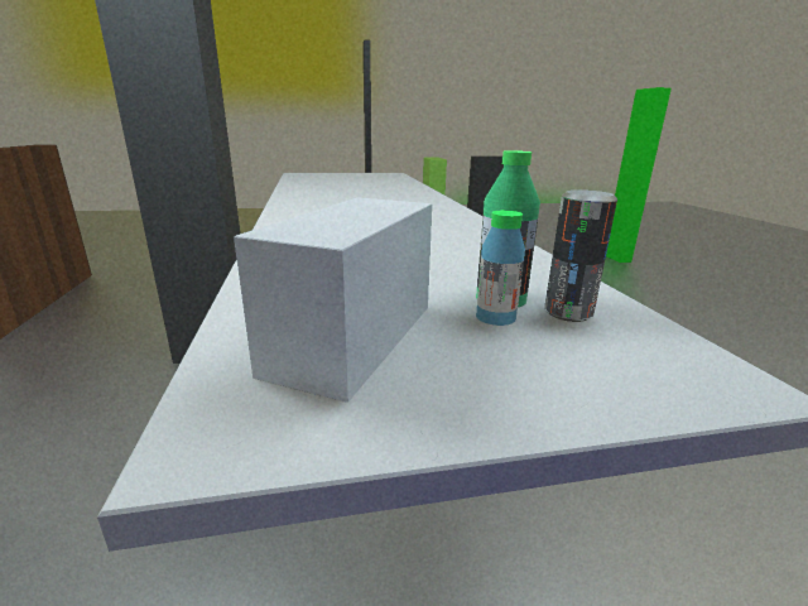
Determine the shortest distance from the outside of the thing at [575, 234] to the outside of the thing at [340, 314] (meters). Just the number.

0.13

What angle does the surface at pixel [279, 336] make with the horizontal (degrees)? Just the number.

90

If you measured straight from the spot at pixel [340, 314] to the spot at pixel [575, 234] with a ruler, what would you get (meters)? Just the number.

0.27

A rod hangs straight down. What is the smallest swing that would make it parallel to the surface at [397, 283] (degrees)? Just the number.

0

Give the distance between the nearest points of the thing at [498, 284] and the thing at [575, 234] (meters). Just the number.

0.04

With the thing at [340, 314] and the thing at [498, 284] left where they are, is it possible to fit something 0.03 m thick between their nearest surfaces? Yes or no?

yes

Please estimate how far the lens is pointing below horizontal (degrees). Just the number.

23

